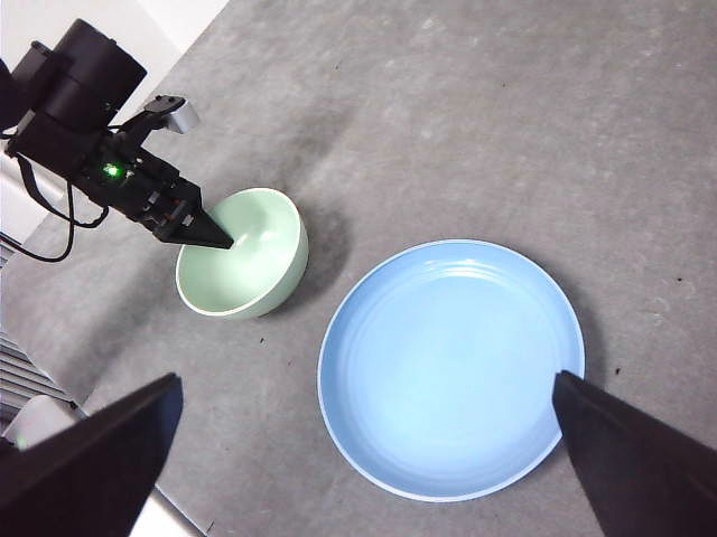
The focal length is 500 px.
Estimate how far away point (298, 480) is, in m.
0.392
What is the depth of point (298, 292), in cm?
48.3
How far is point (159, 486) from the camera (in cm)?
44.0
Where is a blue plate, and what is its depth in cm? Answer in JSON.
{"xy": [446, 346], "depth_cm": 39.5}
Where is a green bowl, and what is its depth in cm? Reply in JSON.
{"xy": [240, 282], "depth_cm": 50.5}
